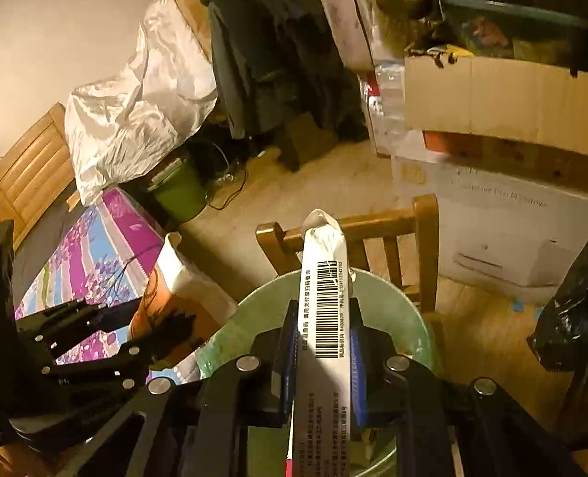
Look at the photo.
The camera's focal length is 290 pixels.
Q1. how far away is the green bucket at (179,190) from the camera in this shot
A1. 137.8 centimetres.

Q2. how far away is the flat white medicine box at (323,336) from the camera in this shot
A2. 10.5 centimetres.

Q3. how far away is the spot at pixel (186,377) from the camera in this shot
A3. 32.4 centimetres.

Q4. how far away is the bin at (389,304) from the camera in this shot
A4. 29.1 centimetres.

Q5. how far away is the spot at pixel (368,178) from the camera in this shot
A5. 123.6 centimetres.

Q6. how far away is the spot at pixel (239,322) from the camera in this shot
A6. 33.3 centimetres.

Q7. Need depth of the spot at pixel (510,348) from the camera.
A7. 57.2 centimetres.

